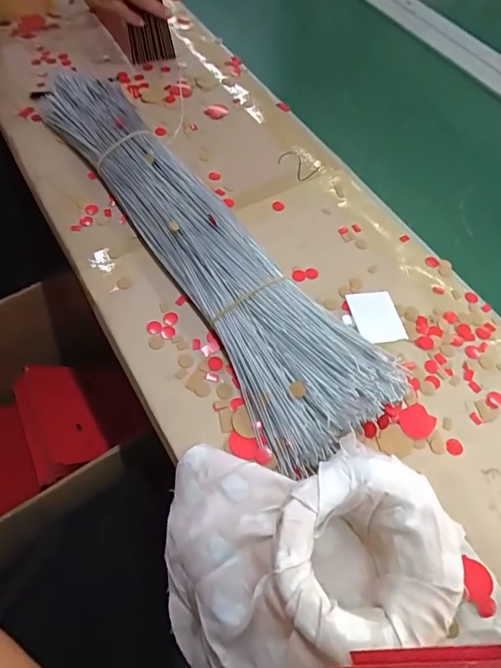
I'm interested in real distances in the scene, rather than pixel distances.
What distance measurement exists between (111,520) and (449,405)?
39.1 centimetres

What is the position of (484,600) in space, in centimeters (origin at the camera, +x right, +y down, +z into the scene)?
(16.3, 18.6, 32.0)

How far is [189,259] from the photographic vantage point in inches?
17.33

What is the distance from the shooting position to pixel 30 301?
0.81 m

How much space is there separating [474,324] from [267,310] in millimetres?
212

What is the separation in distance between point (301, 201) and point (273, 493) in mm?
334

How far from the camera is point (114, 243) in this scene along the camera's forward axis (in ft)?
1.58

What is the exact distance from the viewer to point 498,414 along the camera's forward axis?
40.3cm

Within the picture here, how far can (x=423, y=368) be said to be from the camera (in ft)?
1.38

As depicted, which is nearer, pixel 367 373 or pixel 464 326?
pixel 367 373

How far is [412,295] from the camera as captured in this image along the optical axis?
0.46m

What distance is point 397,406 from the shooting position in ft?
1.30

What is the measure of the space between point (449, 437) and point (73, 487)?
18.82 inches

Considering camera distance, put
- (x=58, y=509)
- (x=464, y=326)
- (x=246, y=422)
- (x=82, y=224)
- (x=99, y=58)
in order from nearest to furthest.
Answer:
(x=246, y=422) → (x=464, y=326) → (x=82, y=224) → (x=58, y=509) → (x=99, y=58)

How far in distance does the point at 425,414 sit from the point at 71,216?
41.4 centimetres

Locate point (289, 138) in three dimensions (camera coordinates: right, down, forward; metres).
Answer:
(0.057, -0.287, 0.670)

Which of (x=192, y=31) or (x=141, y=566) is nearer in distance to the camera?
(x=141, y=566)

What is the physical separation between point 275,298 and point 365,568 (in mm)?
222

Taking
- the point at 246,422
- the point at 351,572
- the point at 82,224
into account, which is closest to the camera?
the point at 351,572

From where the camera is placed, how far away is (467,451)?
1.263 feet

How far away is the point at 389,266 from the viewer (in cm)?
47.7

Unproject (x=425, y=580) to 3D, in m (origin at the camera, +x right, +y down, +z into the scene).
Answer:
(0.106, 0.150, 0.278)
